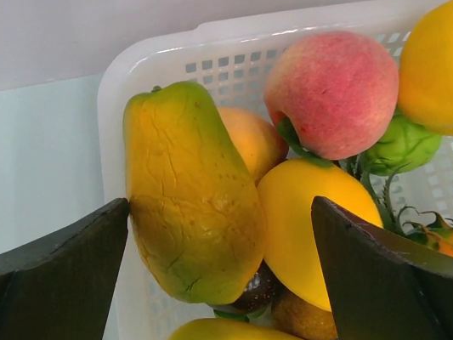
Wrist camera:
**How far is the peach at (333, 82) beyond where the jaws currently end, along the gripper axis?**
~5.3cm

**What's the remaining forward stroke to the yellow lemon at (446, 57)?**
~6.9cm

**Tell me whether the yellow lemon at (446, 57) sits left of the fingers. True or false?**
false

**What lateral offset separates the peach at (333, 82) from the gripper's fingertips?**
5.7cm right

